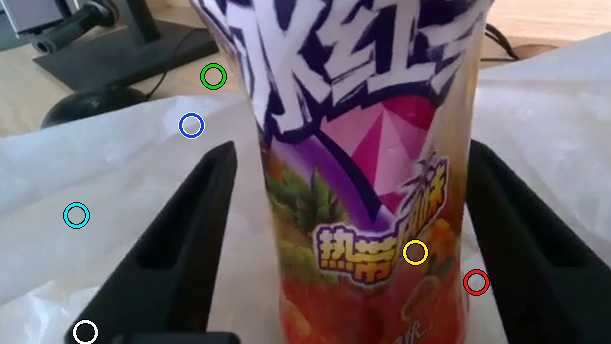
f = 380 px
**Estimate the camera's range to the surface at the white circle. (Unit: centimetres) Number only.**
6.7

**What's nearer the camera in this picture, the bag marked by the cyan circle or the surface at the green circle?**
bag marked by the cyan circle

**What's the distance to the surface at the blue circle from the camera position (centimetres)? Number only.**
30.5

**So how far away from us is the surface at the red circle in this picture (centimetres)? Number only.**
15.6

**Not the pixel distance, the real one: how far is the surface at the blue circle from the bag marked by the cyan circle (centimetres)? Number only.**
10.4

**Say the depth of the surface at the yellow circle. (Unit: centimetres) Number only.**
9.0

